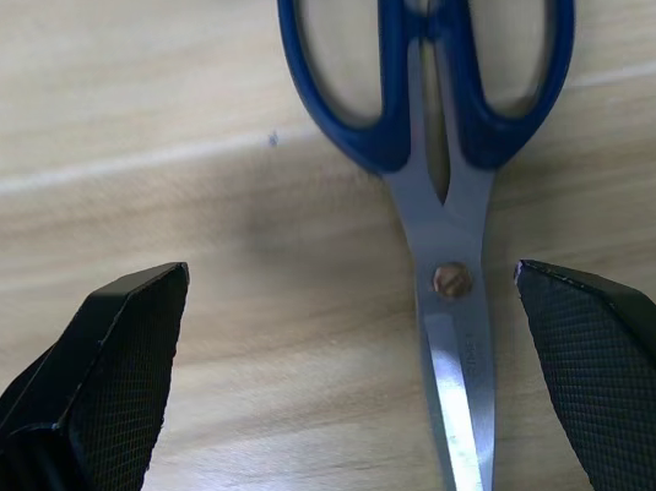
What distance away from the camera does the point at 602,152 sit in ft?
0.445

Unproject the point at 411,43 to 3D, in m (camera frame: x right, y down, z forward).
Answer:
(0.023, -0.057, 0.134)

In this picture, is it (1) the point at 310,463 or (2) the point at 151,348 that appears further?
(1) the point at 310,463

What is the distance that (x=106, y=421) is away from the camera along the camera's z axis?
0.064 meters

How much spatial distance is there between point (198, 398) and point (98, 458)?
0.071m

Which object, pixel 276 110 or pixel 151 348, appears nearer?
pixel 151 348

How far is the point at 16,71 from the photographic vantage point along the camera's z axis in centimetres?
14.4

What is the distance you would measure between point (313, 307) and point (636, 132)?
0.103 meters

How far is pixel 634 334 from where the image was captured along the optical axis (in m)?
0.070

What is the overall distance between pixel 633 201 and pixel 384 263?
2.77 inches

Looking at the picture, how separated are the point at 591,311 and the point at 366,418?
70mm

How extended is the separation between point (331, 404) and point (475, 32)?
4.50 inches

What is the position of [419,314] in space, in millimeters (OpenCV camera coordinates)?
(24, 18, 129)

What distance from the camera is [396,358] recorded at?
131 mm

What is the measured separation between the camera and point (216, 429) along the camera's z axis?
13.2cm

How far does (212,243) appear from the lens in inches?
5.40

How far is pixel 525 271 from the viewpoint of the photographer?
101mm

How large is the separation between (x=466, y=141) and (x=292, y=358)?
0.076 meters

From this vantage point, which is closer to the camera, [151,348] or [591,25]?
[151,348]

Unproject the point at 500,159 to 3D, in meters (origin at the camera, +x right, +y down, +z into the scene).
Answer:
(0.046, -0.023, 0.130)

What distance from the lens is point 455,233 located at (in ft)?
0.427
